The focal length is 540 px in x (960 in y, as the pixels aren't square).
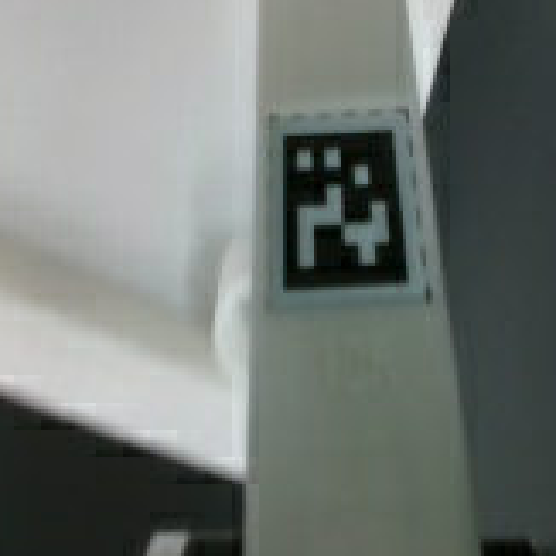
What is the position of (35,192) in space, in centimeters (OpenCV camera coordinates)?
(-10.2, -2.0, 23.7)

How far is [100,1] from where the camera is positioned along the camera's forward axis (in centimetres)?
21.5

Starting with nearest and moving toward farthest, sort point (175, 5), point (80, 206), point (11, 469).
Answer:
point (175, 5)
point (80, 206)
point (11, 469)

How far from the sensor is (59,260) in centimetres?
24.4

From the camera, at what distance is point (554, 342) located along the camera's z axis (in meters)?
0.257

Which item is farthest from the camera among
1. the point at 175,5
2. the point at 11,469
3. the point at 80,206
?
the point at 11,469

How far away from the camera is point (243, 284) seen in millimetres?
212

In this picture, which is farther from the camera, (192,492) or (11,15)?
(192,492)

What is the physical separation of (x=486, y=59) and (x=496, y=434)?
0.381 ft

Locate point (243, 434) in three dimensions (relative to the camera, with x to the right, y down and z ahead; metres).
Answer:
(-0.015, 0.040, 0.243)

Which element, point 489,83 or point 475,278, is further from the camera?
point 475,278

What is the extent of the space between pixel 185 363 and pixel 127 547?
0.100 metres

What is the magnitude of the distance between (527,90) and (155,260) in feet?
0.544

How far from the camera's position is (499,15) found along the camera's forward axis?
0.213m

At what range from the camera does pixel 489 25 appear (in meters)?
0.214

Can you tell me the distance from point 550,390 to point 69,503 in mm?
251

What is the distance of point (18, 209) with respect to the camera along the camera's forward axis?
0.785 feet

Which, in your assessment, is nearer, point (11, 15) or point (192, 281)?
point (11, 15)

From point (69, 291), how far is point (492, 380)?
0.660 feet

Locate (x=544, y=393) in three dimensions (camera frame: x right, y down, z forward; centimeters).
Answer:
(13.6, 3.3, 26.6)

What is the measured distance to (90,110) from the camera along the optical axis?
227 millimetres

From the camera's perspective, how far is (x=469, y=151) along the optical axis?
23.0cm

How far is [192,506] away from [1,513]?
0.099 metres
